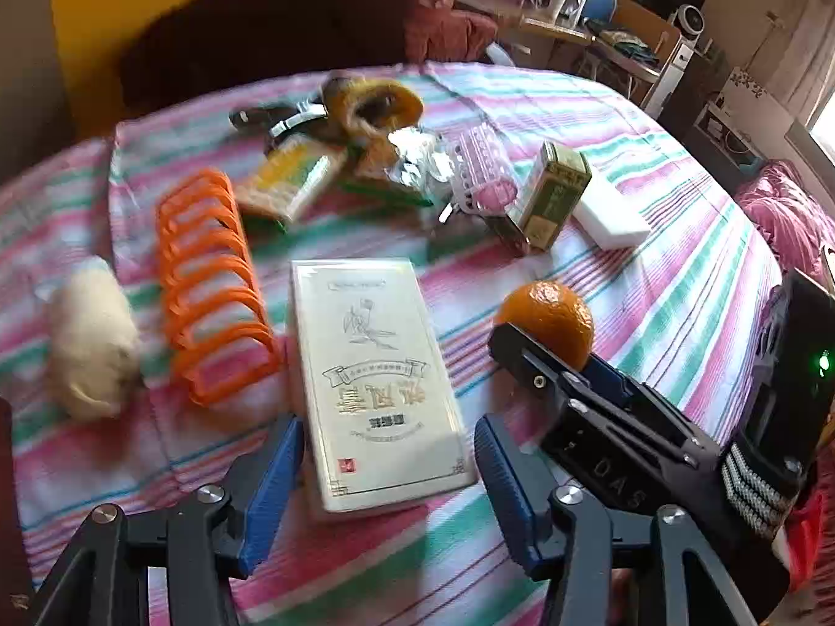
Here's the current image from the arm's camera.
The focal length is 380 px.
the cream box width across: 4.7 centimetres.
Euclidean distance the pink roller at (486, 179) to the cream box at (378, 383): 16.0 centimetres.
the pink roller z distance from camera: 21.7 centimetres.
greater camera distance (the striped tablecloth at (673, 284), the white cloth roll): The striped tablecloth.
